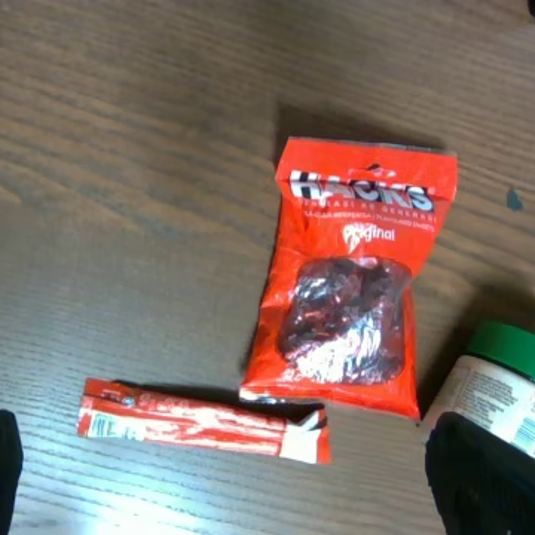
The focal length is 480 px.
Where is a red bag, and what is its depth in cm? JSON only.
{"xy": [367, 192], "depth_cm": 27.8}
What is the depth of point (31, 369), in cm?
28.5
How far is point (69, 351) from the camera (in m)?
0.287
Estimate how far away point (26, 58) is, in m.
0.281
